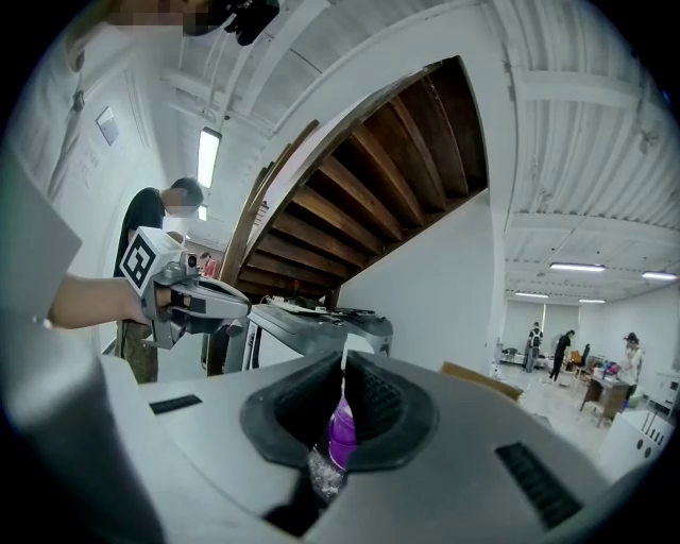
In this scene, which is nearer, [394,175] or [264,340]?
[264,340]

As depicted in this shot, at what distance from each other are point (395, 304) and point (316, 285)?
105.9 centimetres

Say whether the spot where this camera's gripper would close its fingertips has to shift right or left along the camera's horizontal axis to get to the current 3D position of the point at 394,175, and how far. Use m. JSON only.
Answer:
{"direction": "right", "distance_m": 0.378}

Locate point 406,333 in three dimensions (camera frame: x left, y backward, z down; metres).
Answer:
(-0.616, -1.469, 0.608)

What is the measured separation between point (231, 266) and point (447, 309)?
203.0 cm

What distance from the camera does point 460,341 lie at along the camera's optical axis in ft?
3.818

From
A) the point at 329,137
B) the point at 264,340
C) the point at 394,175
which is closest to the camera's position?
the point at 264,340

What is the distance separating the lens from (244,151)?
1333 mm

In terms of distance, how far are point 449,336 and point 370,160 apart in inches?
60.81

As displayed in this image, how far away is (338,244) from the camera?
160.4cm

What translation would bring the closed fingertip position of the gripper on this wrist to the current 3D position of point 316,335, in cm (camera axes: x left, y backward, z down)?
(11.0, -53.1, 21.3)

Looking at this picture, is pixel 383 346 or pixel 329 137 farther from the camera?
pixel 383 346

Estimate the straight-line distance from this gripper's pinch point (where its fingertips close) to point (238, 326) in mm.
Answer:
861

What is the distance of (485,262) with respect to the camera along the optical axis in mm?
1172

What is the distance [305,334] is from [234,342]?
462mm

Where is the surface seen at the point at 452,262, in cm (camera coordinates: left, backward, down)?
(-102.4, -135.1, -8.3)

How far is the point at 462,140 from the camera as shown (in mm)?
862

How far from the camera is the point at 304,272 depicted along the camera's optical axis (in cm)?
186.7

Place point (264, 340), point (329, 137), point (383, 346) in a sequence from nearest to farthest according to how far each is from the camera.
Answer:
point (264, 340) → point (329, 137) → point (383, 346)

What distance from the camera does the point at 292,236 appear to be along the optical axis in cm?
127.7

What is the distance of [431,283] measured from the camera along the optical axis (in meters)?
1.428

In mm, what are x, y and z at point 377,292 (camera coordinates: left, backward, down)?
(-378, -1763, 236)

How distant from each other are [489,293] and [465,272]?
0.283 m

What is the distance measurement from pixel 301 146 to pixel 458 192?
148.6cm

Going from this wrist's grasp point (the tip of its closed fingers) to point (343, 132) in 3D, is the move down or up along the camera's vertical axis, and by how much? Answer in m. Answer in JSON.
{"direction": "up", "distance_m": 0.794}

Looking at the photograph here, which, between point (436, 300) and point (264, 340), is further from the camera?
point (436, 300)

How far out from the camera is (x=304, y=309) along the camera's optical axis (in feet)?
2.677
